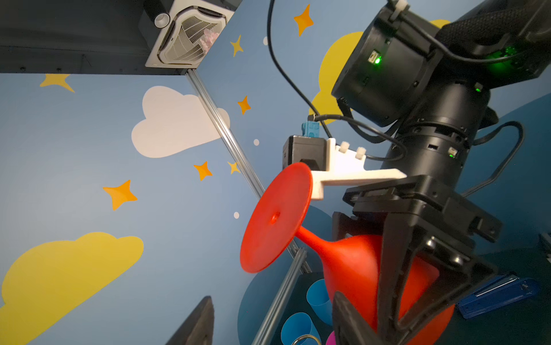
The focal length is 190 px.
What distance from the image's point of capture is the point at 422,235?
0.391 ft

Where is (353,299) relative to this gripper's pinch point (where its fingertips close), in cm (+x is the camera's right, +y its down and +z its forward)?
(5.8, 1.9, 4.0)

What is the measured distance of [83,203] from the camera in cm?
41.9

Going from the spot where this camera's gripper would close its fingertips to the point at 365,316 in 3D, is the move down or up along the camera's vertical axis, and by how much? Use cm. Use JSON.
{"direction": "down", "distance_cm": 2.9}

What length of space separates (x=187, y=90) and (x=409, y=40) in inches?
29.62

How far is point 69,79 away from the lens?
18.20 inches

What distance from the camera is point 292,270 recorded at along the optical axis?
2.686 feet

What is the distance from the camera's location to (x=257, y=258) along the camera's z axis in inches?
4.79

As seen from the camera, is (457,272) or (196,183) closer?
(457,272)

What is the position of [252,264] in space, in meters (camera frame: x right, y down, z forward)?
(-0.012, 0.043, 0.122)

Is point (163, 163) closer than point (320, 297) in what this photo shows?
No

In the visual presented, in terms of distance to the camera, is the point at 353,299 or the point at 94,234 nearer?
the point at 353,299

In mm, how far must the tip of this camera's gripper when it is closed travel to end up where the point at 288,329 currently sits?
464

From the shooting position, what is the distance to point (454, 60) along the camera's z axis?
146 millimetres

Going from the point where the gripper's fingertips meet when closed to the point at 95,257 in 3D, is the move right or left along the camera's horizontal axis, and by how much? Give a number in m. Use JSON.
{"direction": "left", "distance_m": 0.372}

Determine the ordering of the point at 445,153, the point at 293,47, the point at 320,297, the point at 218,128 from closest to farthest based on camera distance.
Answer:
the point at 445,153
the point at 320,297
the point at 293,47
the point at 218,128

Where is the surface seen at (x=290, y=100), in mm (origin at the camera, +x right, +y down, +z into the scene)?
(64, -281, 638)

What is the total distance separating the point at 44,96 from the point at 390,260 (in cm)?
68.4

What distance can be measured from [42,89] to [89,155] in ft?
0.501

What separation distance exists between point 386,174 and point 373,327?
0.101m

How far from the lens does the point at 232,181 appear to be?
0.757 m

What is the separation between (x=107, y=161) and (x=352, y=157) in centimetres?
56.6

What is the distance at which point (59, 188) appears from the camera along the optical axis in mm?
398

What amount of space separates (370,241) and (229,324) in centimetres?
59.2

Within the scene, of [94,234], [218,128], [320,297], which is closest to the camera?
[94,234]

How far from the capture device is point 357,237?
153 millimetres

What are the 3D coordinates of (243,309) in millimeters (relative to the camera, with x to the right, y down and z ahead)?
(-90, 361, 638)
